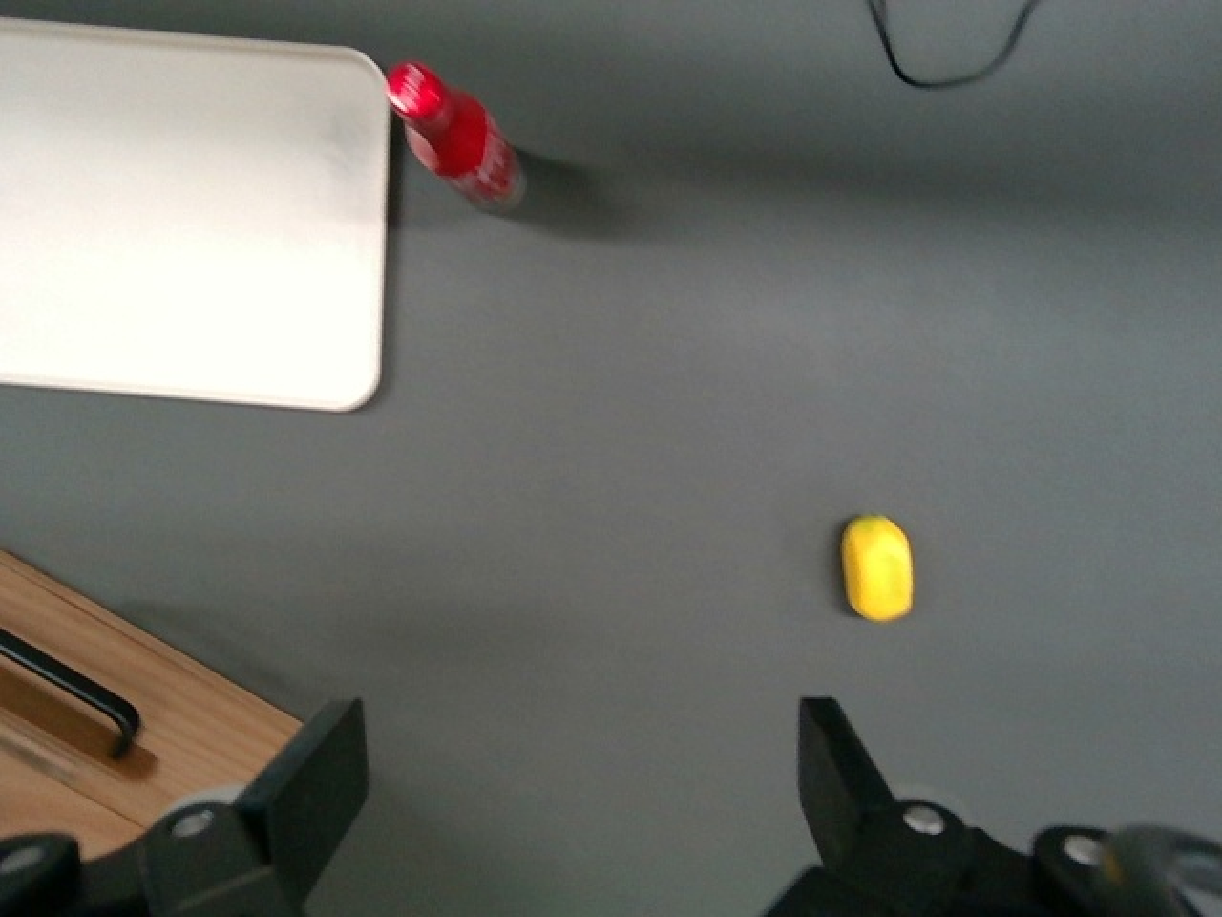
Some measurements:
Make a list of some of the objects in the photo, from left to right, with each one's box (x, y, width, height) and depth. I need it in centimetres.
white tray: [0, 19, 390, 392], 56.1 cm
wooden drawer box: [0, 552, 300, 306], 53.1 cm
red bottle: [388, 61, 137, 149], 41.1 cm
yellow block: [842, 516, 71, 105], 54.2 cm

